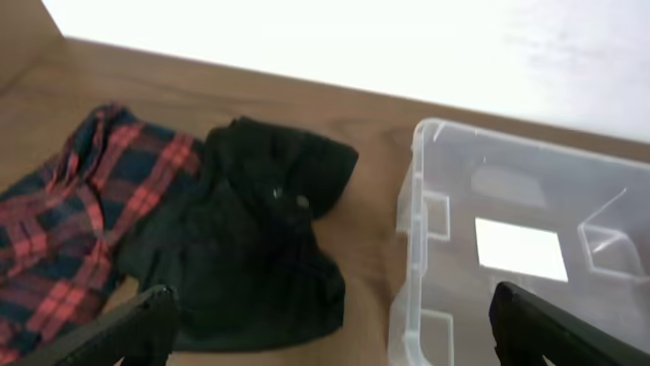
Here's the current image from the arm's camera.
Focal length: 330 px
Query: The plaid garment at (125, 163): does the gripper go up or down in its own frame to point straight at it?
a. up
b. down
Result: b. down
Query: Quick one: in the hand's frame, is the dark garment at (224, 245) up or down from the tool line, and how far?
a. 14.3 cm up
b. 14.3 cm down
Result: b. 14.3 cm down
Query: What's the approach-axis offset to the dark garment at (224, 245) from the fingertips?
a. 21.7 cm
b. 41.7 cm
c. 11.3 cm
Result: a. 21.7 cm
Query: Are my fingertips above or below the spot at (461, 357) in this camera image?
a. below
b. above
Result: b. above
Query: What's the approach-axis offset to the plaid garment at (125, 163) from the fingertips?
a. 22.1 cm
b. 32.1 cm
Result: b. 32.1 cm
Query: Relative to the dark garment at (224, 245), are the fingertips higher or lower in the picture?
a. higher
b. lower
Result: b. lower
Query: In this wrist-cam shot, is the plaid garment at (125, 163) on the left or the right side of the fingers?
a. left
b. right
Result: a. left
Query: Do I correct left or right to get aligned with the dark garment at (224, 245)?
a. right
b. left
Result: b. left
